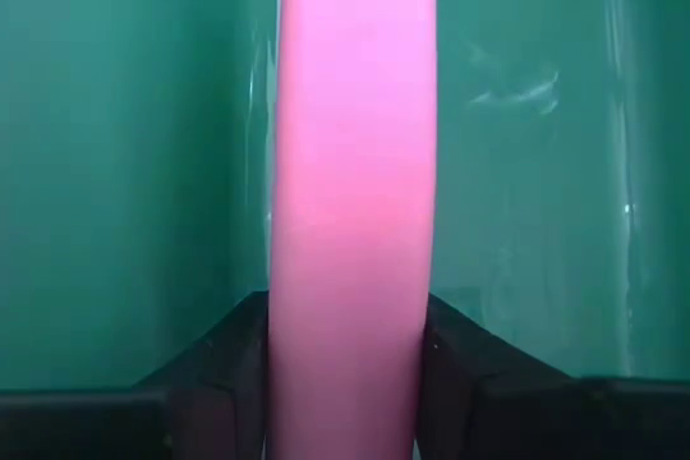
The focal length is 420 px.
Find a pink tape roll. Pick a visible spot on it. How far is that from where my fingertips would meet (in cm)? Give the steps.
Where the fingertips would meet: at (330, 303), depth ≈ 10.9 cm
Pink tape roll: at (353, 166), depth ≈ 7.4 cm
Forward = object depth - fingertip depth = 7.4 - 10.9 = -3.5 cm
Right of the fingertips ≈ 0.1 cm
Down from the fingertips ≈ -3.0 cm
Total distance = sqrt(forward^2 + right^2 + down^2) = sqrt((-3.5)^2 + 0.1^2 + (-3.0)^2) = 4.6 cm
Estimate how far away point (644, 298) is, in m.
0.144
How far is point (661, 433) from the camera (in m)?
0.036
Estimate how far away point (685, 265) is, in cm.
13.7
